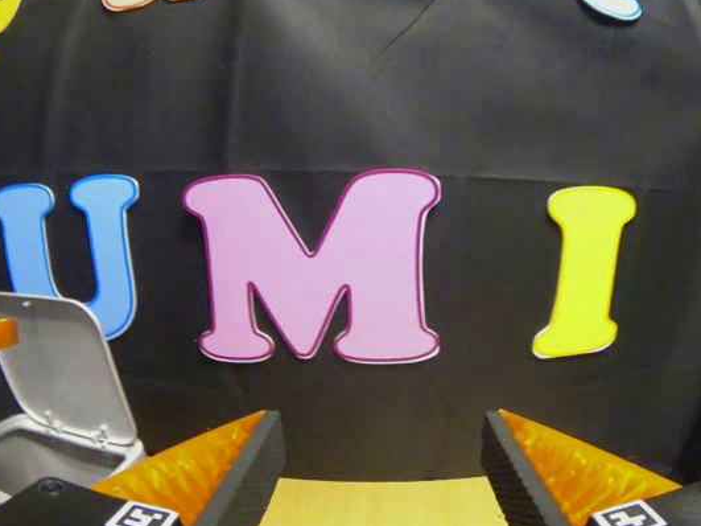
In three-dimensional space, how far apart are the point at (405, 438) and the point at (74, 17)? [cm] 99.6
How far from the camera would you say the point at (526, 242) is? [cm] 57.6
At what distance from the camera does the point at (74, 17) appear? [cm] 49.1
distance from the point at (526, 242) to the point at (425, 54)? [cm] 34.6
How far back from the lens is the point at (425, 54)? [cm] 53.4
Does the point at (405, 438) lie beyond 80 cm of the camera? No
